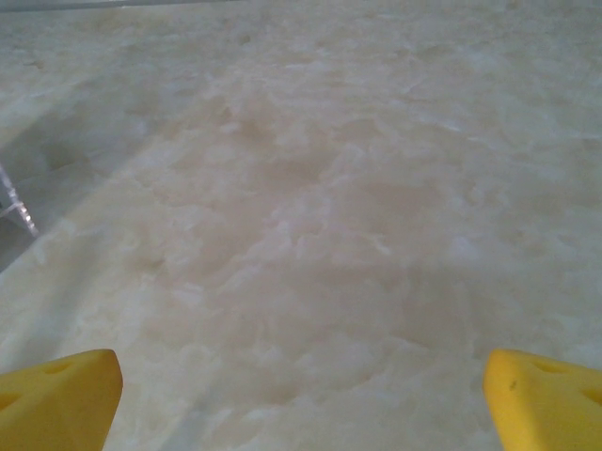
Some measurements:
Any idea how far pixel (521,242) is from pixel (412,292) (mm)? Somewhere around 77 millimetres.
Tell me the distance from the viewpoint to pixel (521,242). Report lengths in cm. The depth is 22.6 centimetres.
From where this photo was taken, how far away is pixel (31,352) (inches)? Approximately 8.5 inches.
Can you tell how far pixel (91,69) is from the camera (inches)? Pixel (91,69) sits about 14.8 inches away.
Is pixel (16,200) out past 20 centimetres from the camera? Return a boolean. True
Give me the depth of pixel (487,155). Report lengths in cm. Depth: 26.7 centimetres.
